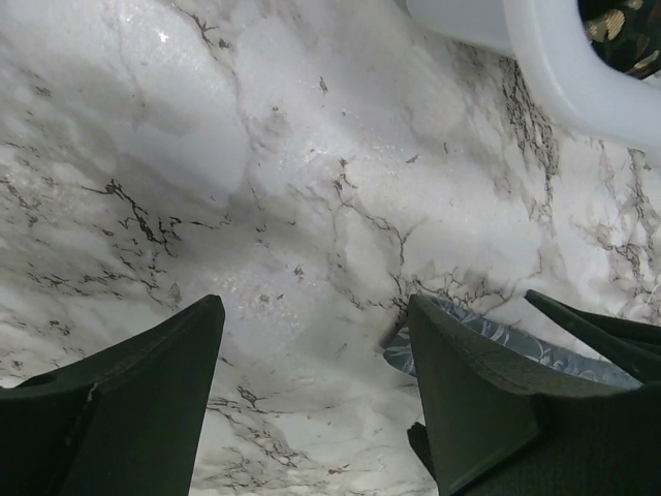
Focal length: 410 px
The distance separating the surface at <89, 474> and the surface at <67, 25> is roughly 13.2 centimeters.
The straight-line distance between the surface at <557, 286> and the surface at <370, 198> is 16.2 centimeters.
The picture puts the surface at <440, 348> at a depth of 10.5 centimeters.
